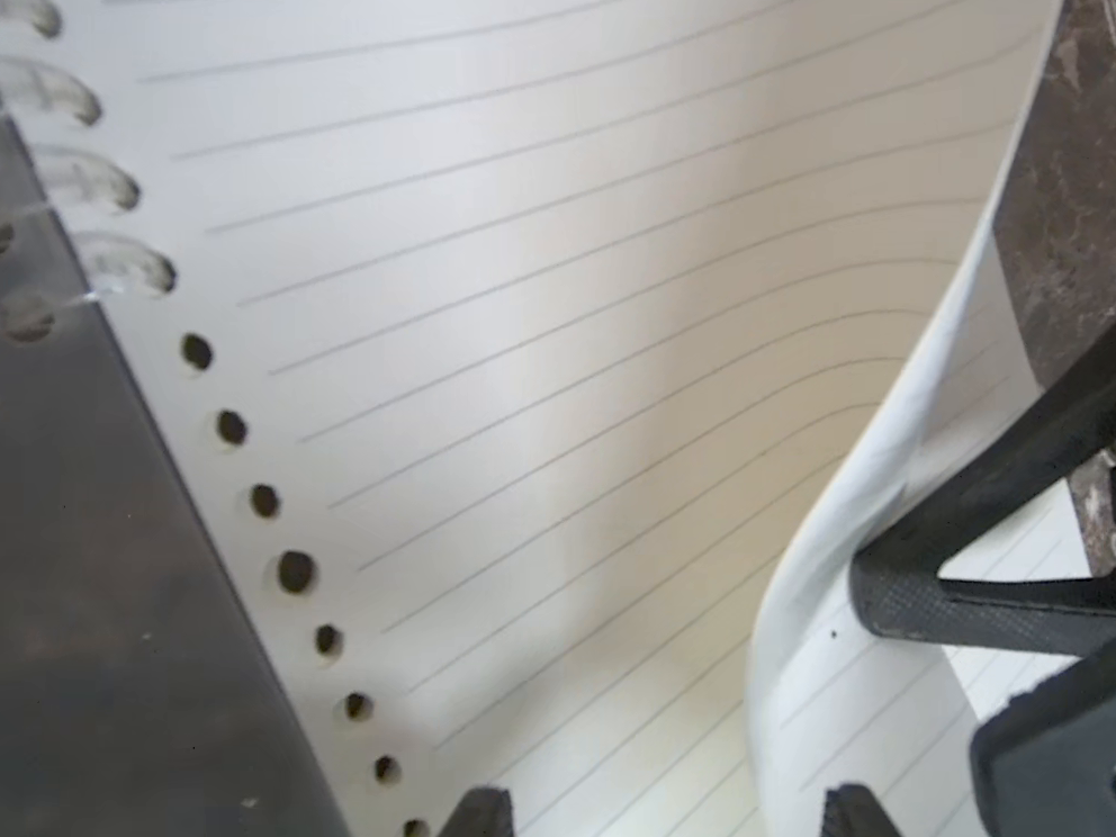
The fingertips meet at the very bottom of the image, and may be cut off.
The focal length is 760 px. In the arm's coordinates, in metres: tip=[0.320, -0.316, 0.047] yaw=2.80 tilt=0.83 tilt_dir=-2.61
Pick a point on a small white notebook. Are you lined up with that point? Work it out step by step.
Small white notebook: at (548, 132)
Where the gripper would land if lowered vertically: (547, 757)
Gap right in the picture ≈ -0.005 m
Gap up in the picture ≈ 0.096 m
Picture right, in the arm's axes = (cos(yaw), sin(yaw)) = (cos(2.80), sin(2.80)) = (-0.942, 0.335)
Picture up, in the arm's axes = (-sin(yaw), cos(yaw)) = (-0.335, -0.942)
Move = gap right × picture right + gap up × picture up = -0.005 × (-0.942, 0.335) + 0.096 × (-0.335, -0.942) = (-0.027, -0.092) m
Target = tip + move = (0.320, -0.316) + (-0.027, -0.092) = (0.293, -0.408) m
Distance to move = √((-0.027)² + (-0.092)²) = 0.096 m
Lined up (within 0.02 m)? 0.096 ≥ 0.02, so no
